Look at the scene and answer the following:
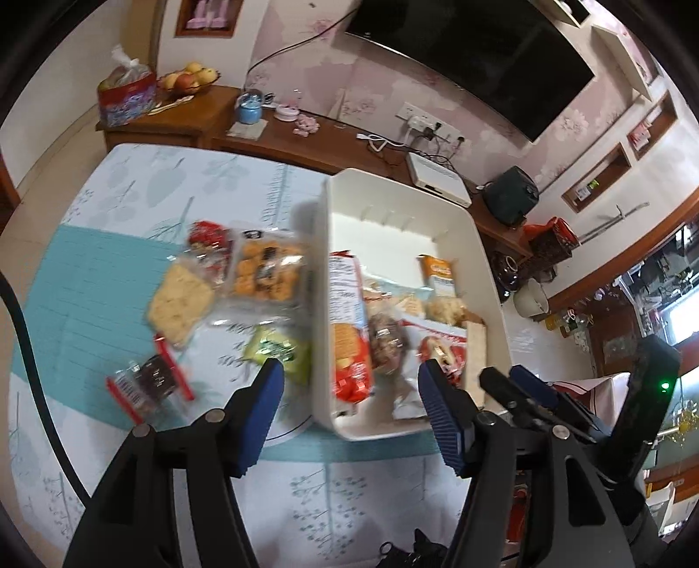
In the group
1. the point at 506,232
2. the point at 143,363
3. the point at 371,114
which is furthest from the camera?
the point at 506,232

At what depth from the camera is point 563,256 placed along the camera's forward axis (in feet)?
4.16

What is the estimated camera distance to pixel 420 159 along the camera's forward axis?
1.15 metres

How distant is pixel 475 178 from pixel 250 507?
170.9cm

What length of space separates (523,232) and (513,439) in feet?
5.95

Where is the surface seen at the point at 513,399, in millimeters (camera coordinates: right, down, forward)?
(115, 71, 150)

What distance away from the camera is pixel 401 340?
26.9 centimetres

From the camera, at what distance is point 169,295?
22.9 cm

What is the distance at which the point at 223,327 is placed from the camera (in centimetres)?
27.0

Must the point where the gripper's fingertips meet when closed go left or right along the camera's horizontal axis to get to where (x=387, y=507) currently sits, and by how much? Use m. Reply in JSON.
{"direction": "right", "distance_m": 0.047}

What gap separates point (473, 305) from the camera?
0.36 m

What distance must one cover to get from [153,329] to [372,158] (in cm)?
108.3

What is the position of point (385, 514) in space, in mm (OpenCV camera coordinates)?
(45, 257, 238)

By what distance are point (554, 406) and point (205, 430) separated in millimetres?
259

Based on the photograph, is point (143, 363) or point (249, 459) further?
point (143, 363)

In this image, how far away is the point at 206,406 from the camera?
0.23m

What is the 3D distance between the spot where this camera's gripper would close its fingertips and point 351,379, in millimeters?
98

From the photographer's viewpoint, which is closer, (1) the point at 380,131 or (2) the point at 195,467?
(2) the point at 195,467

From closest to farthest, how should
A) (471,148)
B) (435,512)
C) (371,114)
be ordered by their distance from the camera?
(435,512), (371,114), (471,148)

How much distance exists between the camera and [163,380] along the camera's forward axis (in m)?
0.21

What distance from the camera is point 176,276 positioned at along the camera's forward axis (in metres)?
0.23

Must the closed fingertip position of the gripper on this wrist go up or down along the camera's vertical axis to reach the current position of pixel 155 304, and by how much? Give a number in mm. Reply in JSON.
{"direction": "up", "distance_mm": 27}

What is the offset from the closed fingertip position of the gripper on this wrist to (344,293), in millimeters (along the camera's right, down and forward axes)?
(-3, -38, 132)

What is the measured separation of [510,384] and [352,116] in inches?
51.99

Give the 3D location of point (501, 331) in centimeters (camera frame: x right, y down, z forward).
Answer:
(20.2, 4.5, 31.0)

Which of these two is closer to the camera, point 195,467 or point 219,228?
point 195,467

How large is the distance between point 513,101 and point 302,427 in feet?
4.81
